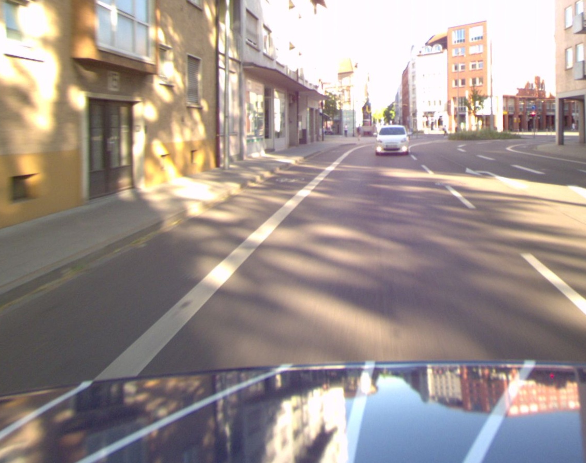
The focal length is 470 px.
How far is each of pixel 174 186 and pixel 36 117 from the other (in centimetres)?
491

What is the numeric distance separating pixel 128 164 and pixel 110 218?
2513 mm

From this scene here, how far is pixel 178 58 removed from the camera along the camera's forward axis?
12586 millimetres

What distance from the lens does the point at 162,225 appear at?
8341mm

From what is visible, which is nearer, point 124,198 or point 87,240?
point 87,240

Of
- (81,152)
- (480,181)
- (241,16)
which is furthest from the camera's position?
(241,16)

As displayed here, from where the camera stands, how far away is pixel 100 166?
32.5 ft

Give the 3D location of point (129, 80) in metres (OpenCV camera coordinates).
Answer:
(-3.43, -3.25, 10.33)

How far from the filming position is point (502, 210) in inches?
331

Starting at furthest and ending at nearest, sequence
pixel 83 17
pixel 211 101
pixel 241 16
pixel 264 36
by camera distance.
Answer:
pixel 264 36
pixel 241 16
pixel 211 101
pixel 83 17

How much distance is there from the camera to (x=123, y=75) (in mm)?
9736

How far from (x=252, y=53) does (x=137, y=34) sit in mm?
10329

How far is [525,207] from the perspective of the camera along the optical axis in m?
8.53

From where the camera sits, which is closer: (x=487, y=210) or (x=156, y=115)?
(x=487, y=210)

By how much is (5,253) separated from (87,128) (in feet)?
11.0

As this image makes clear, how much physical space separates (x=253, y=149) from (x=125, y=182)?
10334 millimetres

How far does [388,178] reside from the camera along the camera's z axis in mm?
14083

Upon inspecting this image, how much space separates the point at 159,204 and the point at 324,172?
7.22 meters

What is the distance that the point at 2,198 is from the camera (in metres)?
7.49

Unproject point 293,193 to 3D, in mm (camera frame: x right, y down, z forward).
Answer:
(82, -930, 11593)

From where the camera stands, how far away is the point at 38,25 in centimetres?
761

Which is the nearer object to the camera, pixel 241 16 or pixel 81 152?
pixel 81 152

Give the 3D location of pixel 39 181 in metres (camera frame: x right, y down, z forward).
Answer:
(-3.86, -0.86, 8.10)
